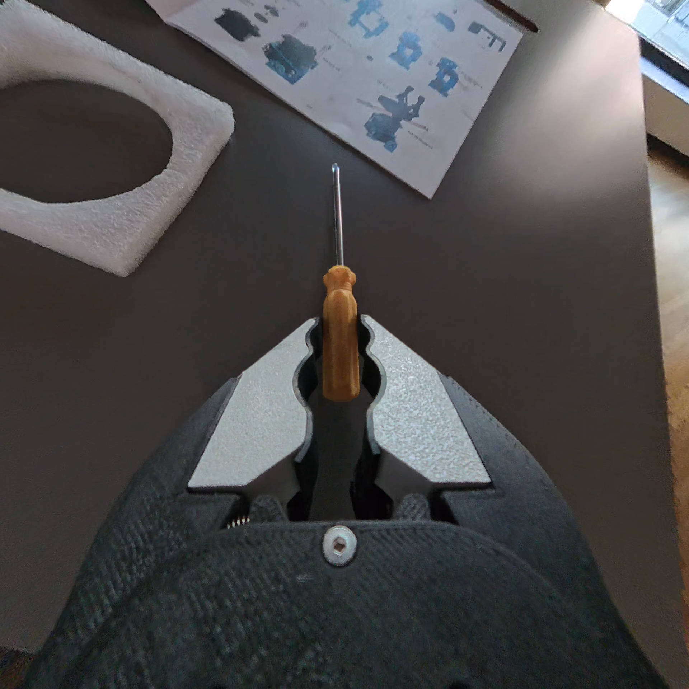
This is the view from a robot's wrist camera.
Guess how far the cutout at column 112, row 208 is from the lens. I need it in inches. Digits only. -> 5.3
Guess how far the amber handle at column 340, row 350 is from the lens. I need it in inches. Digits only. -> 5.3
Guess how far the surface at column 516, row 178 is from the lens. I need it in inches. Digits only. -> 9.4
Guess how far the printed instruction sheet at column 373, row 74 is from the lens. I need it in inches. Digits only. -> 9.0
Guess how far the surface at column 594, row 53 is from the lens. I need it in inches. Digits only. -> 13.7
